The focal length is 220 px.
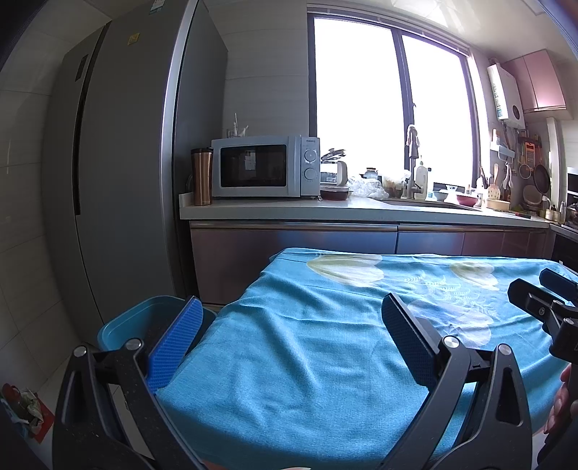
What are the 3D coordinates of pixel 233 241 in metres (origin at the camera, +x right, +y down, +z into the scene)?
(-0.189, 0.025, 0.713)

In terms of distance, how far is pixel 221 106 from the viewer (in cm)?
105.0

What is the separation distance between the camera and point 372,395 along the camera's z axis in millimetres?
150

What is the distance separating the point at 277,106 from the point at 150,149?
800mm

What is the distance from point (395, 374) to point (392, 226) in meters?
0.60

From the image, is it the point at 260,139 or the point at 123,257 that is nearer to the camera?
the point at 123,257

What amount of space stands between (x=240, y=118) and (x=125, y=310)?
112.7 cm

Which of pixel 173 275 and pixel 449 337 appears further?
pixel 173 275

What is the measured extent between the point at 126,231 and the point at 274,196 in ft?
1.87

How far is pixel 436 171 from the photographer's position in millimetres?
1292

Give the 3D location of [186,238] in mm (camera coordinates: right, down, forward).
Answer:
(-381, 17, 752)

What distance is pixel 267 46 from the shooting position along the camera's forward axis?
995 mm

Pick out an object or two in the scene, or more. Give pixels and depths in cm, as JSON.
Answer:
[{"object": "blue flowered cloth", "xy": [325, 347], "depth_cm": 21.9}, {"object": "counter", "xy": [361, 212], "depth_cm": 68.9}, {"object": "blue bin", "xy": [145, 315], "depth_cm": 35.3}, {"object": "copper tumbler", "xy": [201, 176], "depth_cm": 70.6}, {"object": "tall grey fridge", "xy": [126, 163], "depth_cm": 55.9}, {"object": "microwave", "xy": [264, 166], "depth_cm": 83.8}]

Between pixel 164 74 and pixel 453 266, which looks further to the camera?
pixel 164 74

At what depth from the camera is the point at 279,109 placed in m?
1.11

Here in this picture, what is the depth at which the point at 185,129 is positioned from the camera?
684 millimetres

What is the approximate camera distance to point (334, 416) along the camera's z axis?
0.436ft

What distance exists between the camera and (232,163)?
848 mm
